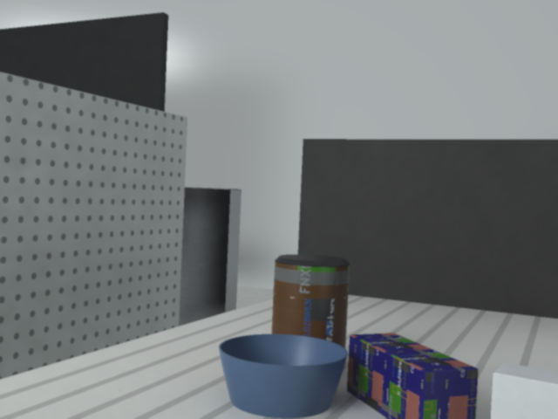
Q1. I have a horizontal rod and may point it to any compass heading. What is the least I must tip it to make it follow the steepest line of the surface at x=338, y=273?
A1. 90 deg

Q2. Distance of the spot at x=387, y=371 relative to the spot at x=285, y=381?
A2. 8.2 cm

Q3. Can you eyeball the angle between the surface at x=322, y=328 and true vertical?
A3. 0 deg

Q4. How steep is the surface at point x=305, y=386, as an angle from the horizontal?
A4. 75 deg

